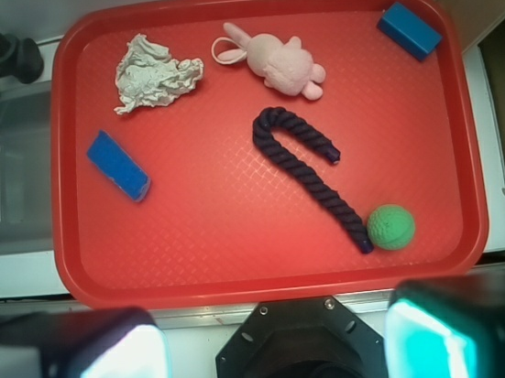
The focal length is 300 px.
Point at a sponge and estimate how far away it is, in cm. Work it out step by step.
Pixel: (117, 166)
Edges: (108, 177), (129, 156)
Span in pixels = √((129 - 108)² + (177 - 156)²) = 30 px
Real span ≈ 2.7 cm
Depth = focal length × real span / span in pixels = 300 × 2.7 / 30 = 27.0 cm
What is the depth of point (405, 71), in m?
0.28
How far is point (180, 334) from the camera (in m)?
0.28
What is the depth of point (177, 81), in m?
0.27
